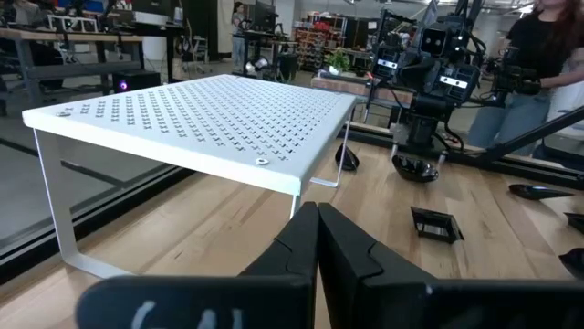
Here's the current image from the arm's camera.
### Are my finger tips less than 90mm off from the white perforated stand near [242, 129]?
no

